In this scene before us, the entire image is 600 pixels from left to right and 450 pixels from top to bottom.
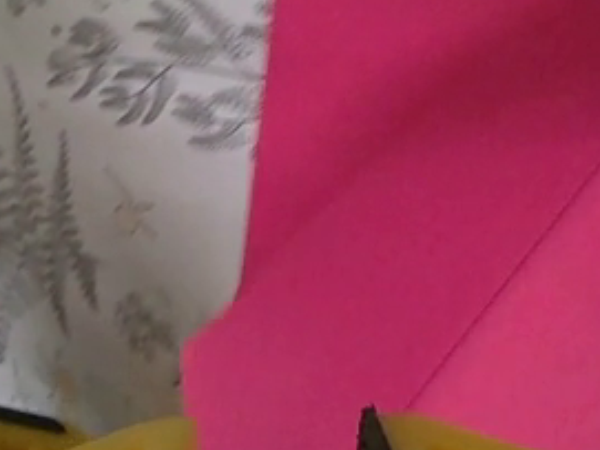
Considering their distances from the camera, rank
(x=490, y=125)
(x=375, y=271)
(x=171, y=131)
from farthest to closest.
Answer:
(x=171, y=131) > (x=375, y=271) > (x=490, y=125)

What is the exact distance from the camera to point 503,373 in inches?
6.16

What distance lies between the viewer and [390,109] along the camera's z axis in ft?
0.519

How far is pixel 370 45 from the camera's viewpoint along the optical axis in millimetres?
156

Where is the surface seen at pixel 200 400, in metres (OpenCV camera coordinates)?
(-0.024, 0.042, 0.215)

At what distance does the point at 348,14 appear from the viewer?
15.7 cm

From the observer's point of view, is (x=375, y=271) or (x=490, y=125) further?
(x=375, y=271)

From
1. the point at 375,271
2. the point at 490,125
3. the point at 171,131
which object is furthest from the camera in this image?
the point at 171,131

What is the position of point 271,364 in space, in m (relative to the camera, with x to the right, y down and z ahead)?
(-0.007, 0.030, 0.196)

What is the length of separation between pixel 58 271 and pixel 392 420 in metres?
0.173

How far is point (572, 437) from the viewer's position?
151 mm

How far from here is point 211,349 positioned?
20.8cm

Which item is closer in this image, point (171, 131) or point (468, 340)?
point (468, 340)

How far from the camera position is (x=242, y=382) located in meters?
0.203

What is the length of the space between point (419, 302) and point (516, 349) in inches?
0.80

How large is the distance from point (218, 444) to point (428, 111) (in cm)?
10.3

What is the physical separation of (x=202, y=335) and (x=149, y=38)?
0.233 ft

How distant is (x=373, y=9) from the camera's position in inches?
6.05

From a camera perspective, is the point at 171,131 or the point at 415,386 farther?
the point at 171,131

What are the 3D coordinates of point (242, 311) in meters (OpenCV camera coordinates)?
(-0.013, 0.019, 0.198)

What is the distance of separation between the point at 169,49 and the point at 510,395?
102 mm

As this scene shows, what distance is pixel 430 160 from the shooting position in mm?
155

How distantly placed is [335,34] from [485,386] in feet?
0.228
